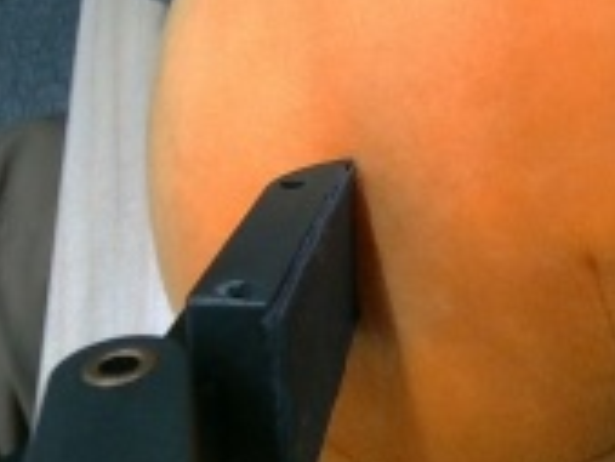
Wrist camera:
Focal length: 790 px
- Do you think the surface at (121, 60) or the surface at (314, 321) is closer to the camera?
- The surface at (314, 321).
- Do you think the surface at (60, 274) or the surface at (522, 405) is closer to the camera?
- The surface at (522, 405).
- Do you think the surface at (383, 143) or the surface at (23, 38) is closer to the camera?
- The surface at (383, 143).
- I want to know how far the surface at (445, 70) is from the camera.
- Around 3.3 inches.
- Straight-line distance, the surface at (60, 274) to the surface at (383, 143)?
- Around 4.8 inches.
